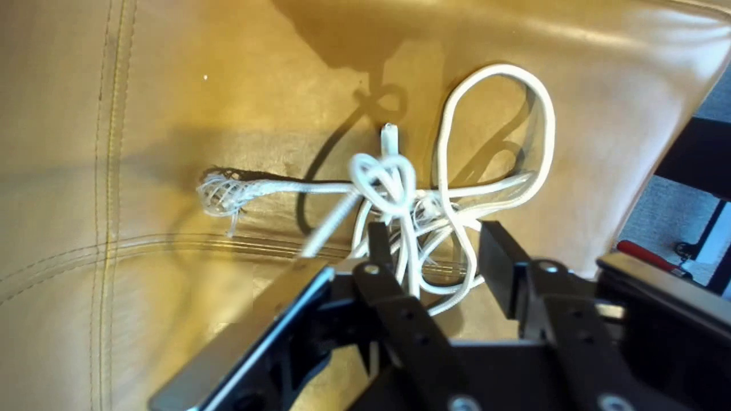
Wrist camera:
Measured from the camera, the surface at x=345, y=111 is 27.9 centimeters away.
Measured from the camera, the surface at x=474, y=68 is 28.0 centimeters away.
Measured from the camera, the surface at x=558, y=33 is 27.6 centimeters away.
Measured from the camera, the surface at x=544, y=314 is 10.0 centimeters away.
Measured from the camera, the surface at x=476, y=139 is 30.0 centimeters away.
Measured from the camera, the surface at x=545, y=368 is 9.1 centimeters away.
